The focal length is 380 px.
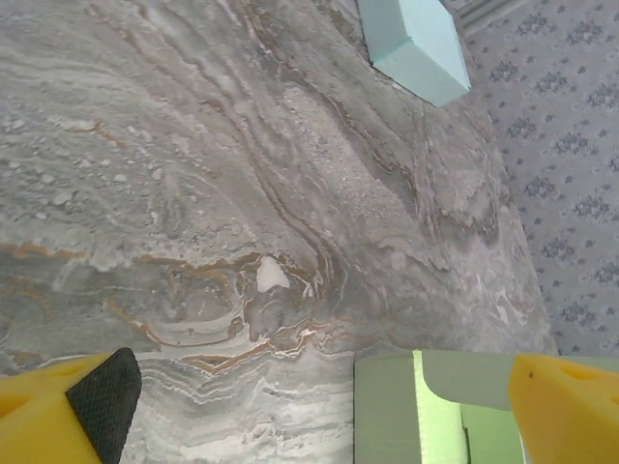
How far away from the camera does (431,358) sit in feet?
0.648

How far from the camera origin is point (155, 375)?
0.138 meters

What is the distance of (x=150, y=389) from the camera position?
13.6 cm

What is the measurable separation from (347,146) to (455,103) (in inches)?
12.36

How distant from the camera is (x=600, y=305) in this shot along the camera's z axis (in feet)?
2.036

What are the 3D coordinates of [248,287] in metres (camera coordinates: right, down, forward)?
(-0.031, 0.026, 0.180)

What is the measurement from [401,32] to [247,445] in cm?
32.5

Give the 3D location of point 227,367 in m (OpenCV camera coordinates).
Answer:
(-0.037, 0.058, 0.161)

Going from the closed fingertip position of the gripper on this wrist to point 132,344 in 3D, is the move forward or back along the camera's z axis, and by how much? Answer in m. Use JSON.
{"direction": "forward", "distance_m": 0.042}

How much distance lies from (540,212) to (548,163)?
8.6 centimetres

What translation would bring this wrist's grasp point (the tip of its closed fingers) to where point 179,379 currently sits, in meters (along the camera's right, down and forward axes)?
(-0.053, 0.021, 0.052)

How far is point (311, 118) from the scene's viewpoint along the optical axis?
10.00 inches

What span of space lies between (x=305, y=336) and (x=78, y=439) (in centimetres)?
13.4

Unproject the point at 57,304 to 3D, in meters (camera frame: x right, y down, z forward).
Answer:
(-0.083, 0.023, 0.121)

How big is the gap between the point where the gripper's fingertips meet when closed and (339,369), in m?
0.128

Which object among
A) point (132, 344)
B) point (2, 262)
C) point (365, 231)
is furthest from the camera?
point (365, 231)

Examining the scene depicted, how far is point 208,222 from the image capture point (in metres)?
0.172

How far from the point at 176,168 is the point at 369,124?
193 millimetres

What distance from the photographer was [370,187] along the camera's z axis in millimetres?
290

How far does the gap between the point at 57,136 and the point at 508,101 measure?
762 mm

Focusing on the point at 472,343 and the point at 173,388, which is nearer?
the point at 173,388

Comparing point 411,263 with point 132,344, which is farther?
point 411,263

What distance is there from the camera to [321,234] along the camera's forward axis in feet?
0.759

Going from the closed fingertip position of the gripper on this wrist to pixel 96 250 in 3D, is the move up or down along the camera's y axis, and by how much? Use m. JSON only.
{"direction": "up", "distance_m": 0.029}

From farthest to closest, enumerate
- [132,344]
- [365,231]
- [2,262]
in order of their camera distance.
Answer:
[365,231] > [132,344] > [2,262]

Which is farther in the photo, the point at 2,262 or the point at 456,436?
the point at 456,436

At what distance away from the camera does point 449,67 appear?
0.385m
